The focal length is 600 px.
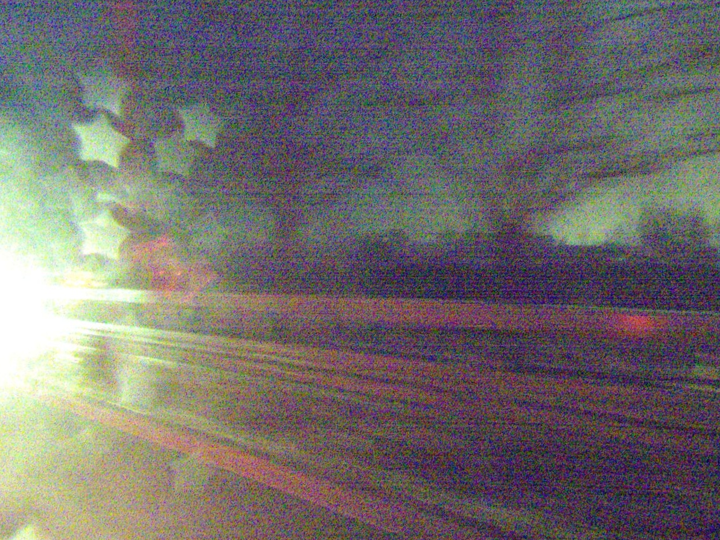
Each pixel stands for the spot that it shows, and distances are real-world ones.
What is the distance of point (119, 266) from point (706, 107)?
8865 millimetres

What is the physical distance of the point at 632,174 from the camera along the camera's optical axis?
31.3 ft

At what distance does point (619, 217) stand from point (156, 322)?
11.0 metres

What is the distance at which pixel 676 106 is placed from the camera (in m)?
7.29

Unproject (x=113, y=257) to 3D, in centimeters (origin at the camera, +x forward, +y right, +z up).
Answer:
(1027, -413, 20)

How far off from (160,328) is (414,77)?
6.54 metres

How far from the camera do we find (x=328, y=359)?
24.8 metres

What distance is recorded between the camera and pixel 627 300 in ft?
11.6

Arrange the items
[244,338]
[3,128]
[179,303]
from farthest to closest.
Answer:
[244,338] > [3,128] > [179,303]

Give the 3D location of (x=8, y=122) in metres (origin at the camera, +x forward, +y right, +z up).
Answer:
(21.17, -12.17, 4.98)

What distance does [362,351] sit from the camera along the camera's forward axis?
2241 cm

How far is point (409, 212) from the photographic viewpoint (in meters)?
13.6

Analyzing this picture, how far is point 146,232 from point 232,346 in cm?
1811

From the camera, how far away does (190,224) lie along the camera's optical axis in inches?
877

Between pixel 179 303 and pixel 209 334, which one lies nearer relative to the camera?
pixel 179 303

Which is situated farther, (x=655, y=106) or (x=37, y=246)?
(x=37, y=246)

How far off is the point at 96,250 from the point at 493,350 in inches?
273

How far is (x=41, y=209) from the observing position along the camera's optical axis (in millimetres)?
21565

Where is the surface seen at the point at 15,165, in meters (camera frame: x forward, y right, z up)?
(23.05, -12.94, 3.86)

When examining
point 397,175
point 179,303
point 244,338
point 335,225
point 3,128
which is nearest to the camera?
point 335,225

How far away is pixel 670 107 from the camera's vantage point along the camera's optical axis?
7.27 metres

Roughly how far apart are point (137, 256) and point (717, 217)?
37.2 ft
